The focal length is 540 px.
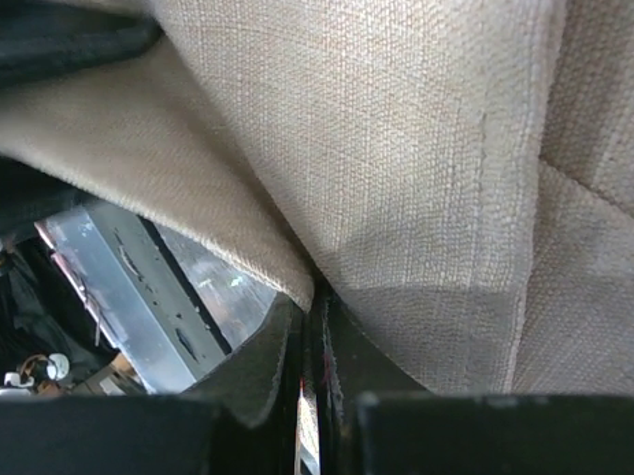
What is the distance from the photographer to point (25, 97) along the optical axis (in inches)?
4.72

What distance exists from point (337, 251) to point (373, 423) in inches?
3.38

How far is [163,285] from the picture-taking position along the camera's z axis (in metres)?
0.337

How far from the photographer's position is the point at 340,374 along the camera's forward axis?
0.086m

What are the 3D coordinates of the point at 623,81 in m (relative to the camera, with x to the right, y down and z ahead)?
(0.038, -0.019, 0.065)

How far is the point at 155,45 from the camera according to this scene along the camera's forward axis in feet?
0.425

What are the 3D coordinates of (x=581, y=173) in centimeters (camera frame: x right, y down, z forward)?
(3.8, -0.9, 7.6)

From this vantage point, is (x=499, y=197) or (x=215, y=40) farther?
(x=215, y=40)

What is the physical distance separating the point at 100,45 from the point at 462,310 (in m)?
0.093

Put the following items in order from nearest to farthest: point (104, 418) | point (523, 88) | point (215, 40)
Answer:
point (104, 418) < point (523, 88) < point (215, 40)

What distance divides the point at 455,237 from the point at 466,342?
2.6cm

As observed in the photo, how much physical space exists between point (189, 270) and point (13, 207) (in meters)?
0.158

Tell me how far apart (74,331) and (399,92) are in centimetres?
110.1

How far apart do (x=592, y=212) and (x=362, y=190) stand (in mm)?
42

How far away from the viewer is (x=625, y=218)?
7.5 cm

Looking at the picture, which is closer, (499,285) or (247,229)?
(499,285)

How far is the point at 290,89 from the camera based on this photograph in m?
0.107

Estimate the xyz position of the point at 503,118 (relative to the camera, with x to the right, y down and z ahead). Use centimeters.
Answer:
(2.7, -1.7, 7.6)

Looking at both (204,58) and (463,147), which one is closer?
(463,147)

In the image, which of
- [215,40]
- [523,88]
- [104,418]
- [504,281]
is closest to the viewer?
[104,418]

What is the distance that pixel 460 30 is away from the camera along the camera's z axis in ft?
0.241

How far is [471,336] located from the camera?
4.21 inches

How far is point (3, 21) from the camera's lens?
0.110 meters
